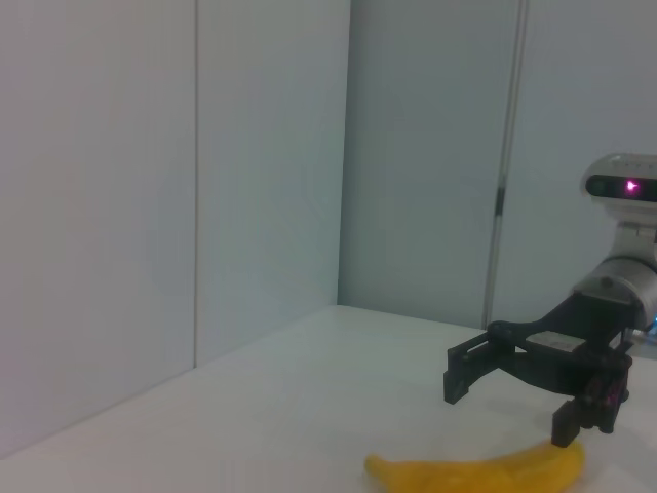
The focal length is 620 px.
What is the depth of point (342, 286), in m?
1.052
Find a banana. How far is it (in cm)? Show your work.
Location: (482, 476)
Opposite edges: (368, 474), (582, 466)
Size in the image = sqrt((582 - 368)^2 + (474 - 466)^2) = 214 px
Physical size: about 17.3 cm
Depth = focal length * physical size / size in the image = 620 * 17.3 / 214 = 50.1 cm
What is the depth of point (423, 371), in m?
0.754
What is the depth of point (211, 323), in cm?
74.4
